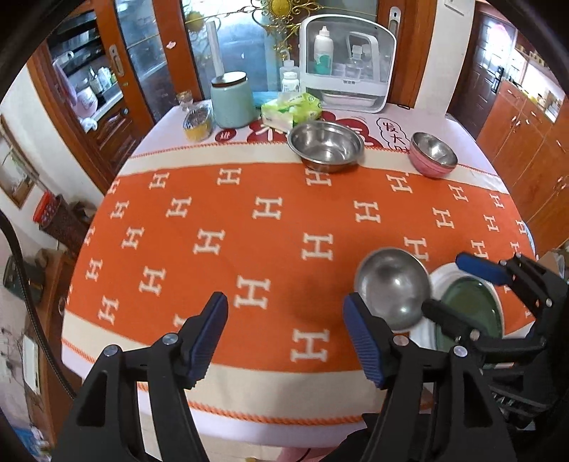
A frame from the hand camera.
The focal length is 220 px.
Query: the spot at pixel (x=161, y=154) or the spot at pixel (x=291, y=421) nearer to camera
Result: That would be the spot at pixel (x=291, y=421).
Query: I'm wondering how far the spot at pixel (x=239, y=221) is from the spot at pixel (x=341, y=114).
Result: My estimate is 44.2cm.
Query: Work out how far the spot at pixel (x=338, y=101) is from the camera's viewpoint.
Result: That's 51.7cm.
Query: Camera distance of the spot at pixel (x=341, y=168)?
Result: 39.8cm from the camera.
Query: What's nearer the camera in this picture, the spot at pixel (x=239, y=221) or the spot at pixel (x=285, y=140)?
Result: The spot at pixel (x=239, y=221).
